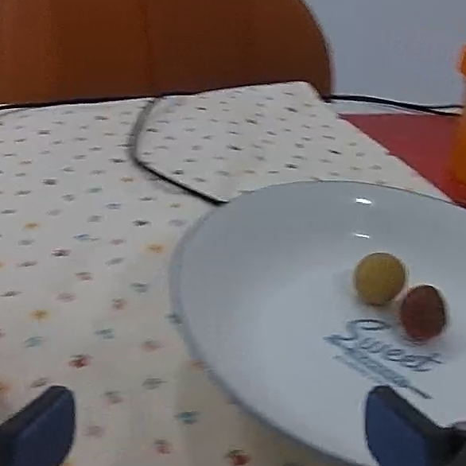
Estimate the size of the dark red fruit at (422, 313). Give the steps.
Physical span ≈ 2.8 cm
Endpoints: (422, 285), (422, 342)
Span in the image = 342 − 285 = 57 px
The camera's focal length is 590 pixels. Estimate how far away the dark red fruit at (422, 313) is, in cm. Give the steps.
Distance = focal length × physical span / span in the image = 590 × 2.8 / 57 = 29.0 cm
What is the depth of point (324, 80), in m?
0.767
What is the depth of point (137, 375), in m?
0.249
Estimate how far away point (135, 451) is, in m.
0.215
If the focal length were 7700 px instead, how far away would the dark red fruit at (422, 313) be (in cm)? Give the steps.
Distance = focal length × physical span / span in the image = 7700 × 2.8 / 57 = 378.2 cm
